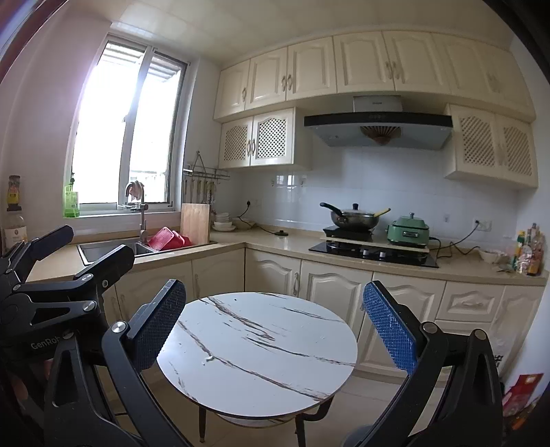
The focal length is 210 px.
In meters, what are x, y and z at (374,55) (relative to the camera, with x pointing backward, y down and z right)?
(-0.982, -1.116, 0.681)

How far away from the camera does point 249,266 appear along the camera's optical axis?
1.377m

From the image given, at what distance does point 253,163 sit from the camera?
1642 mm

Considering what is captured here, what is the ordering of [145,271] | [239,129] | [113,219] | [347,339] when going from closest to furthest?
1. [347,339]
2. [145,271]
3. [113,219]
4. [239,129]

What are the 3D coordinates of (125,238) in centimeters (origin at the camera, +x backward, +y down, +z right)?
(-111.9, 10.9, -95.3)

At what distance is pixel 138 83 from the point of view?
1.161 meters

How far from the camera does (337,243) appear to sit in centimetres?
127.3

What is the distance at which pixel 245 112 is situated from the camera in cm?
159.1

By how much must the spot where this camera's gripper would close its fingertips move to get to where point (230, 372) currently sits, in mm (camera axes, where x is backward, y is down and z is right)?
(-248, 302, -99)

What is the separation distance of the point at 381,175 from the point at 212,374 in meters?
1.597

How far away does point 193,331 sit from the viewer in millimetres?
516

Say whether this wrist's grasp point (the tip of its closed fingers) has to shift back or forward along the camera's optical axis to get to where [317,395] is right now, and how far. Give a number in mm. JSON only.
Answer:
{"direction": "forward", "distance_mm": 186}

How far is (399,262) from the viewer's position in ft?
3.228

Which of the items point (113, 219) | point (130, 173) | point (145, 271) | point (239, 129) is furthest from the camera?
point (239, 129)

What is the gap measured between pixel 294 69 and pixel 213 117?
84.6 centimetres

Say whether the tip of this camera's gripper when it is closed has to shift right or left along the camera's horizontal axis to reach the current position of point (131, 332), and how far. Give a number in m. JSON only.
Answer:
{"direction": "left", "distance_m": 0.062}

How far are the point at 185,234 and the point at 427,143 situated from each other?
1.803 m

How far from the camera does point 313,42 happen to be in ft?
3.916

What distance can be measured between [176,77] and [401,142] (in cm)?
196.4

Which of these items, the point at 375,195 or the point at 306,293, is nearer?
the point at 306,293

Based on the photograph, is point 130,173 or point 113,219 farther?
point 130,173

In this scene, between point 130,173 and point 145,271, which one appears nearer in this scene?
point 145,271

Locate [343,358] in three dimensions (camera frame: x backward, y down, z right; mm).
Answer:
(-431, 346, 174)

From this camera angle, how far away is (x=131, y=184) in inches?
39.15

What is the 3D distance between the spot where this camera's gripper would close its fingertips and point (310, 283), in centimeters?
110.3

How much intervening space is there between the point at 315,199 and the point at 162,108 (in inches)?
60.36

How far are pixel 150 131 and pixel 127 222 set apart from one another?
30.35 inches
